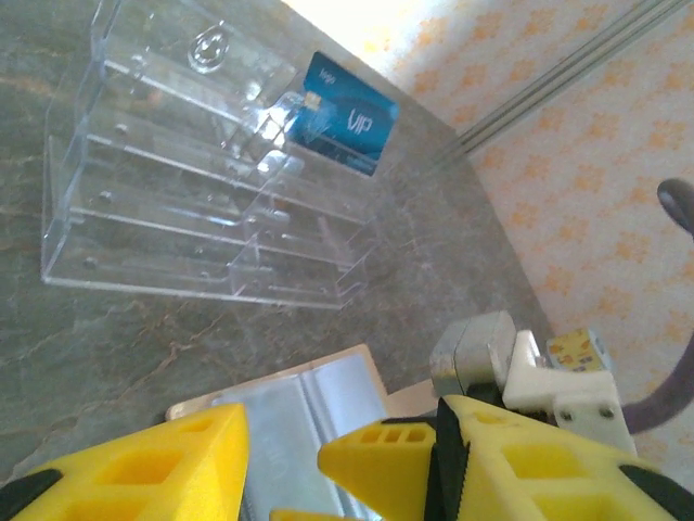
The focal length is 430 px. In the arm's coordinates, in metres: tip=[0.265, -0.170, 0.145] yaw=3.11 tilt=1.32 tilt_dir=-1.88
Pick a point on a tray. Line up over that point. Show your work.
Tray: pixel (163, 218)
Spot straight below the gripper: (102, 517)
Offset right in the picture ≈ -0.026 m, ignoring height (the point only appears right of the landing spot because of the viewpoint)
Offset up in the picture ≈ 0.135 m
Picture right, in the arm's axes = (cos(yaw), sin(yaw)) = (cos(3.11), sin(3.11)) = (-1.000, 0.032)
Picture up, in the arm's axes = (-sin(yaw), cos(yaw)) = (-0.032, -1.000)
Move = offset right · picture right + offset up · picture up = -0.026 · (-1.000, 0.032) + 0.135 · (-0.032, -1.000) = (0.022, -0.136) m
New position = tip + move = (0.265, -0.170) + (0.022, -0.136) = (0.287, -0.306) m
Length of the move = √(0.022² + (-0.136)²) = 0.138 m
Lined up to begin with (within 0.02 m)? 0.138 ≥ 0.02, so no
